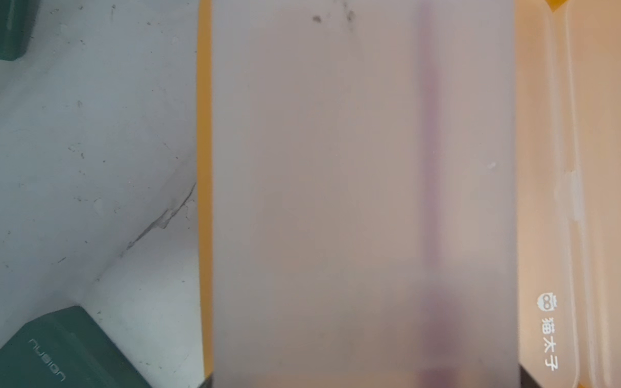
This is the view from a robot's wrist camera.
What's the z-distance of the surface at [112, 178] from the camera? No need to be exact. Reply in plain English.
9 inches.
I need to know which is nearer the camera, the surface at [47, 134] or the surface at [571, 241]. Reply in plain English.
The surface at [571, 241], by the look of it.
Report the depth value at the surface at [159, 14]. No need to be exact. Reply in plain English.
It's 9 inches away.
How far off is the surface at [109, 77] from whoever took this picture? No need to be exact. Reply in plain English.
Close to 9 inches.
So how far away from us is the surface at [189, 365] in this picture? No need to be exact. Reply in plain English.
Estimated at 9 inches.
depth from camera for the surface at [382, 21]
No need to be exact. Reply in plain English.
The surface at [382, 21] sits about 3 inches away.
